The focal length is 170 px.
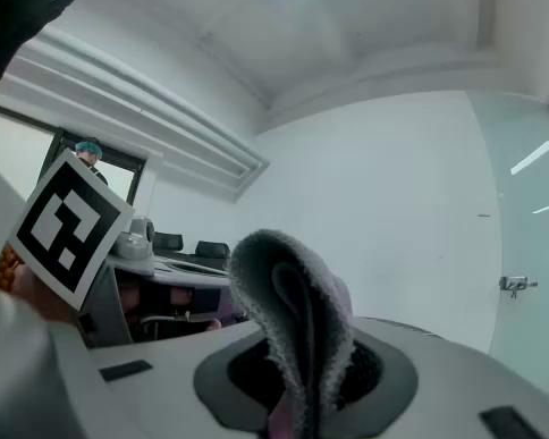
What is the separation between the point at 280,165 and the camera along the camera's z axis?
5.667 feet

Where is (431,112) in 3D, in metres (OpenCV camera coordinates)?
(1.170, -0.874, 0.871)

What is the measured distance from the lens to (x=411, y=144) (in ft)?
3.148

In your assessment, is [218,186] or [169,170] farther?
[218,186]

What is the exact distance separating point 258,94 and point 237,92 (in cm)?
34.8

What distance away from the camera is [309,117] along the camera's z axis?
1.646 metres

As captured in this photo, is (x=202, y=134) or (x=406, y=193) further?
(x=202, y=134)

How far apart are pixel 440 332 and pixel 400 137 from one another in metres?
1.394

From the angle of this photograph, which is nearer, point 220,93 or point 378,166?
point 378,166

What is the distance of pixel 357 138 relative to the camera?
1245 mm

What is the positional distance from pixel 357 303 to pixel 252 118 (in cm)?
243.9

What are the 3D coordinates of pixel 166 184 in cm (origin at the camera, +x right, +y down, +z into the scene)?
(-102.3, -33.1, 152.9)

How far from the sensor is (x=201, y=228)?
174.9 cm

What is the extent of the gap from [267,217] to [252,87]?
191.7 centimetres

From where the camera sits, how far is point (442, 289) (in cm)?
66.3

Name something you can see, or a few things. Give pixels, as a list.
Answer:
- cloth [289, 306]

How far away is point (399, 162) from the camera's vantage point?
0.999 meters

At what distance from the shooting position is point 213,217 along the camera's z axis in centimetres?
186.9
